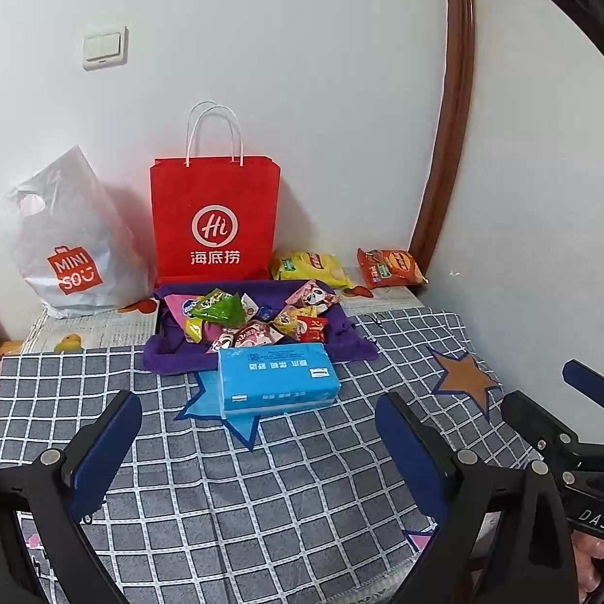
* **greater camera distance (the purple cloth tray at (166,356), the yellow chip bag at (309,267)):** yellow chip bag
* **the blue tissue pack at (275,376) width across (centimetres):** 9.3
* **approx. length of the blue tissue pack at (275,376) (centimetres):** 15.5
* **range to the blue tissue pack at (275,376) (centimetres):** 37.6
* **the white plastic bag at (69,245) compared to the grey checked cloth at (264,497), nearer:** grey checked cloth
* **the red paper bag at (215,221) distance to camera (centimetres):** 52.5
